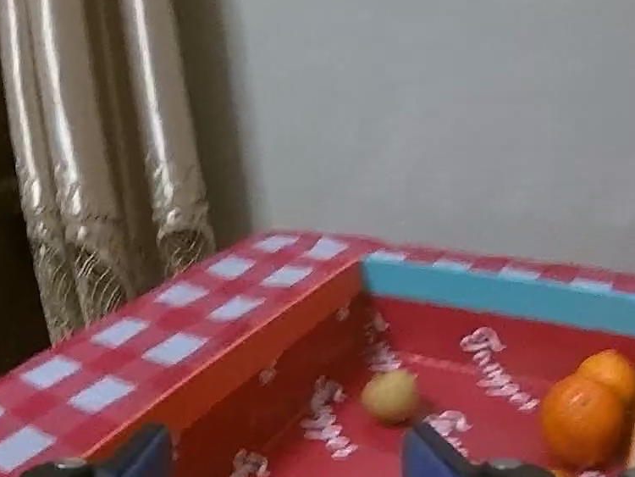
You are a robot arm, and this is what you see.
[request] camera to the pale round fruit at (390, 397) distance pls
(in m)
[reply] Close to 0.286 m.
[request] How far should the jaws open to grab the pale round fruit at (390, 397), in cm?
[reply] Around 2.7 cm, I'd say.
